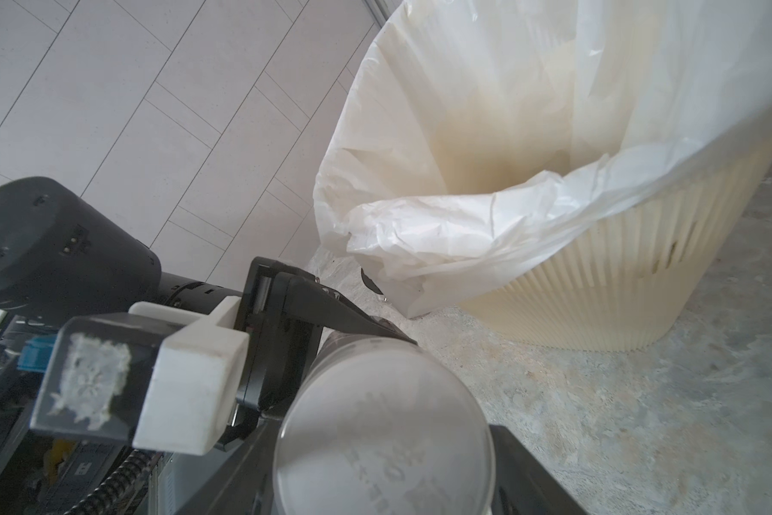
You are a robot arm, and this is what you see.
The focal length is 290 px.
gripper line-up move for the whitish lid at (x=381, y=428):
right by 0.0 centimetres, up by 1.6 centimetres
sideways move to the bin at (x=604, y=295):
right by 14.1 centimetres
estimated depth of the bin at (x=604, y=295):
18.2 centimetres
